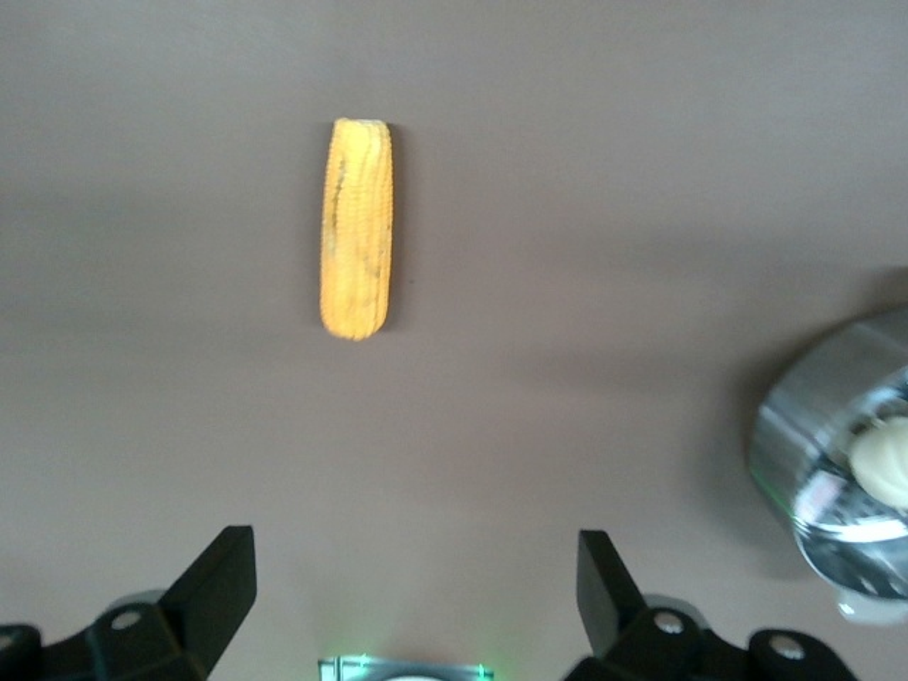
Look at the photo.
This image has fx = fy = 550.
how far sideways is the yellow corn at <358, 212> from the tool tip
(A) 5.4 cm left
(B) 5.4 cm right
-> (A) 5.4 cm left
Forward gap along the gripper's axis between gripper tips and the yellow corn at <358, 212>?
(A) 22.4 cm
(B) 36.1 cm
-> (A) 22.4 cm
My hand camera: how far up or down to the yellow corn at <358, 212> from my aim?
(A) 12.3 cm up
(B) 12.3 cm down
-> (A) 12.3 cm up
